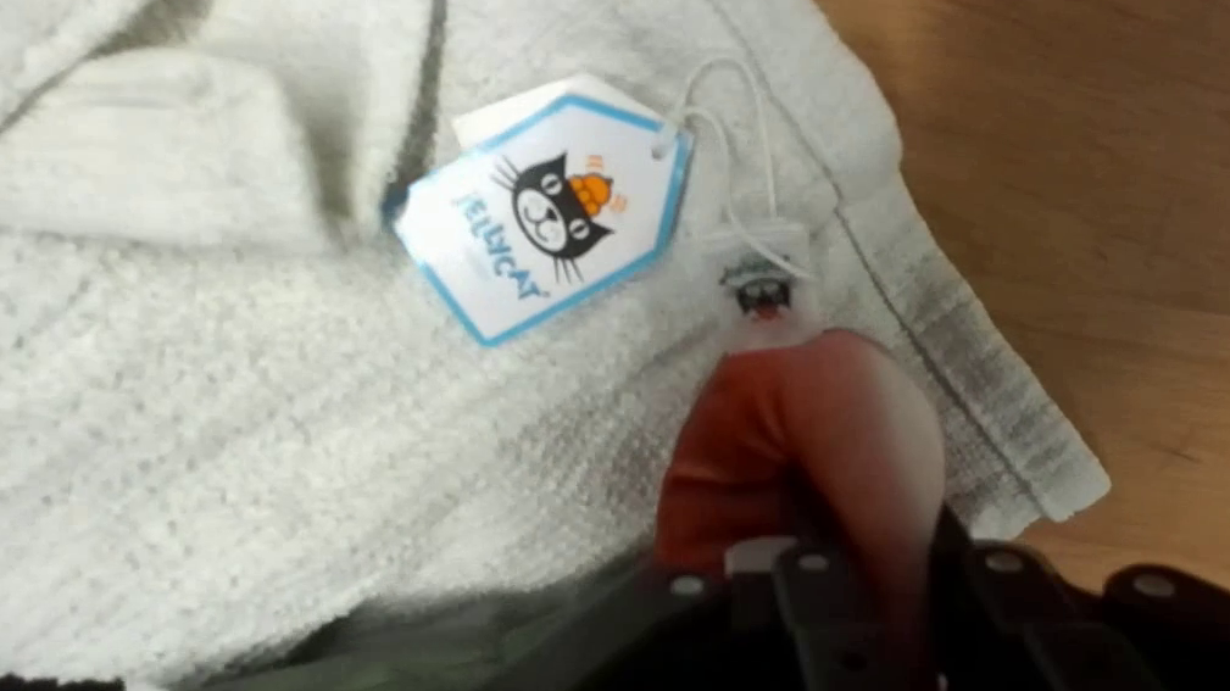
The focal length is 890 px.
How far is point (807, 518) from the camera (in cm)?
14.8
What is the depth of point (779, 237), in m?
0.175
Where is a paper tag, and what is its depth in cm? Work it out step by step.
Pixel: (538, 219)
Endpoints: (433, 282), (653, 148)
Apparent size = √((653 - 433)² + (282 - 148)²) = 258 px
Physical size ≈ 4.7 cm
Depth = focal length × physical size / apparent size = 890 × 4.7 / 258 = 16.2 cm
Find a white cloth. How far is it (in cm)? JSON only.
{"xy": [234, 455], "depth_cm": 16.3}
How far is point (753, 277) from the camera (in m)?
0.176
